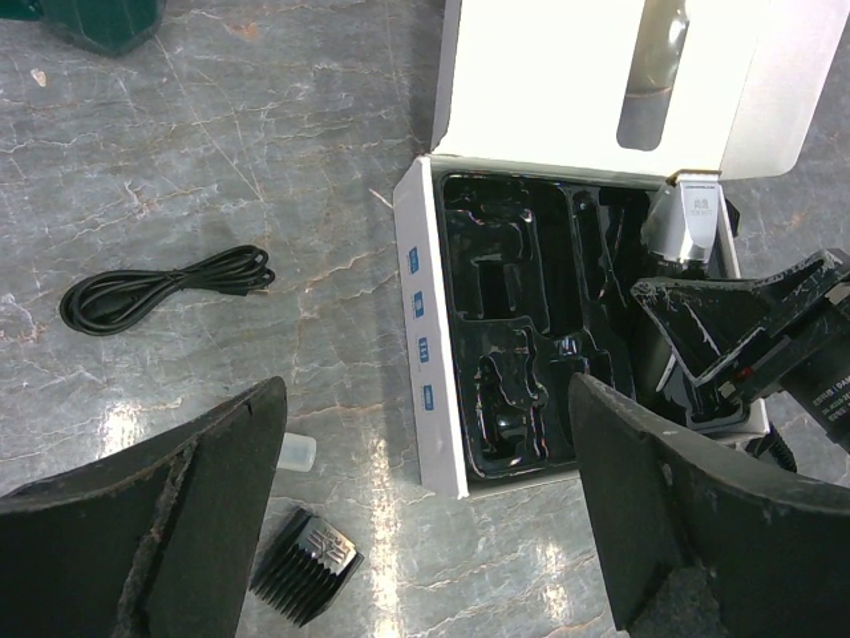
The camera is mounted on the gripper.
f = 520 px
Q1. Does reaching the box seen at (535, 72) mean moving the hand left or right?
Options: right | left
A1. right

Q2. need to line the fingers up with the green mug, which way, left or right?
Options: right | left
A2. left

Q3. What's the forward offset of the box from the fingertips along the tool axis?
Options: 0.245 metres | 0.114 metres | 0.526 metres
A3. 0.245 metres

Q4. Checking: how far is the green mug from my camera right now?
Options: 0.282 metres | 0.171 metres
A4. 0.282 metres

